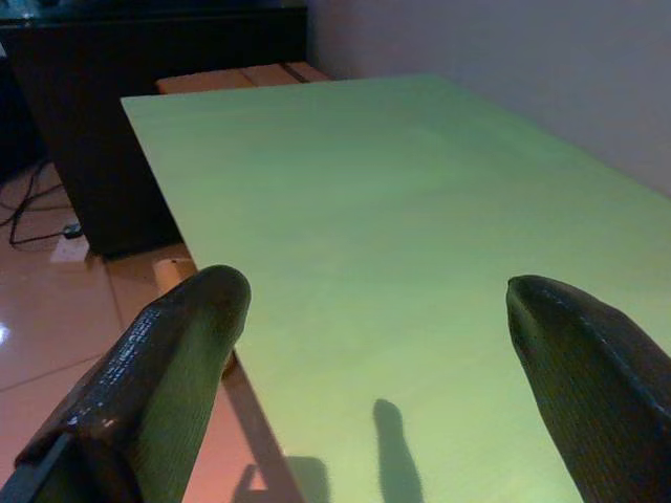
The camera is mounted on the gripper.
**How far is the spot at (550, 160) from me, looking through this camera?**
0.464 m

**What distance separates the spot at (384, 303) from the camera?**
0.273 m

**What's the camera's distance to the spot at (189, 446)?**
0.073 m

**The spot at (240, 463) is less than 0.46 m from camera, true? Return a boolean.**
False

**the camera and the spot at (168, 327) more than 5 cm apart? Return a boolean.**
True

